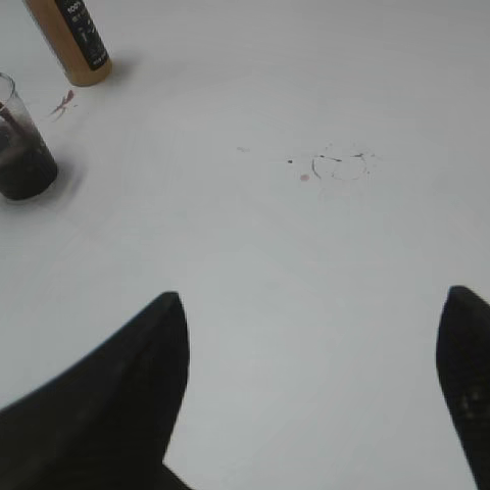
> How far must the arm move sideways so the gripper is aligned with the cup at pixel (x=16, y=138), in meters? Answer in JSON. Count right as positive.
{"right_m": -0.236}
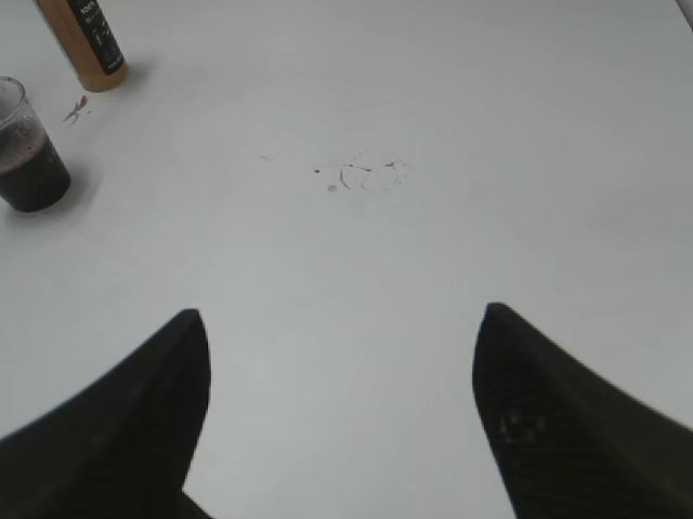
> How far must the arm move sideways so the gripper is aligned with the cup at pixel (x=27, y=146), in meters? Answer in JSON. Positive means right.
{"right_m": -0.236}
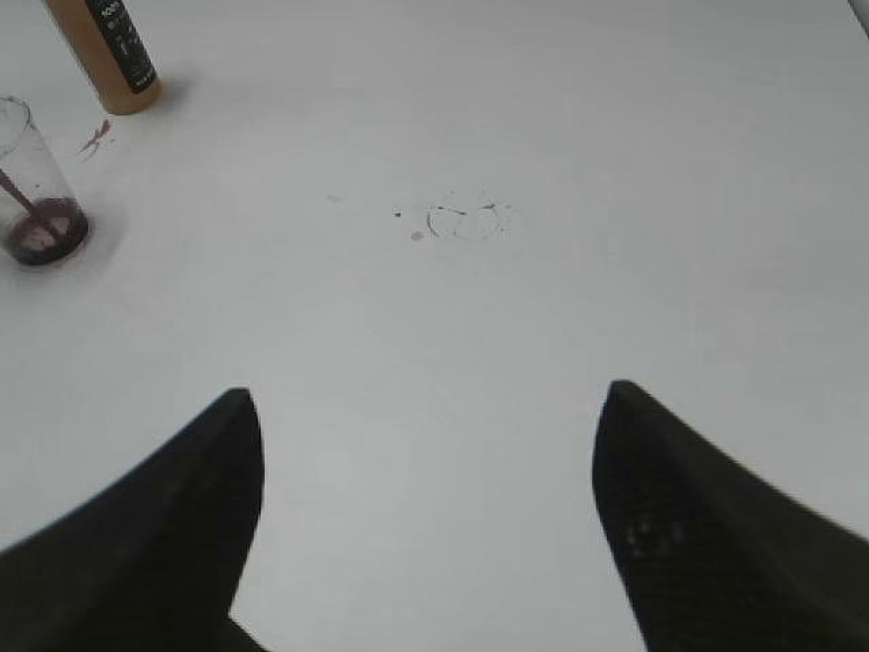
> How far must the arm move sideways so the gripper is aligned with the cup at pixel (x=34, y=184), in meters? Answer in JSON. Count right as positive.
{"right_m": -0.236}
